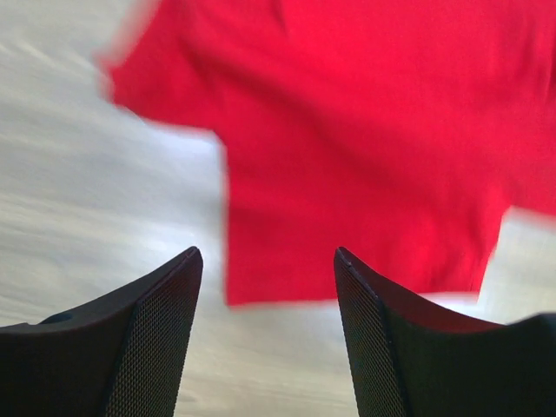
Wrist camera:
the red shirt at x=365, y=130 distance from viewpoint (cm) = 19.7
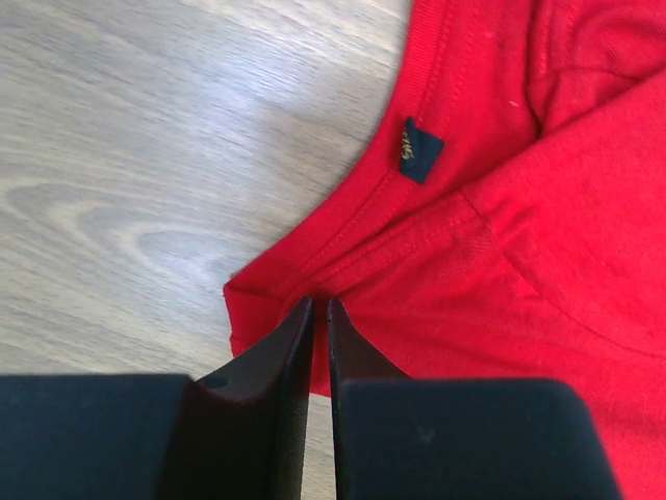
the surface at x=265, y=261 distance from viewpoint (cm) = 14.8
